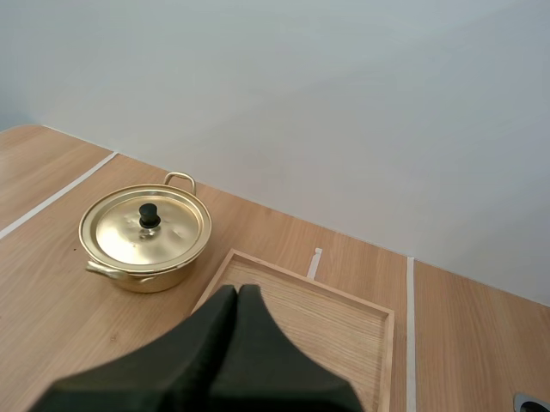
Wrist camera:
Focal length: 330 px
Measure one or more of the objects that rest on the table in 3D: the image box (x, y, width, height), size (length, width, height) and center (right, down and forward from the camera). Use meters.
- gold pot with lid: [79, 173, 133, 120], [0.162, 0.162, 0.098], [-0.174, 0.043, 0.464] m

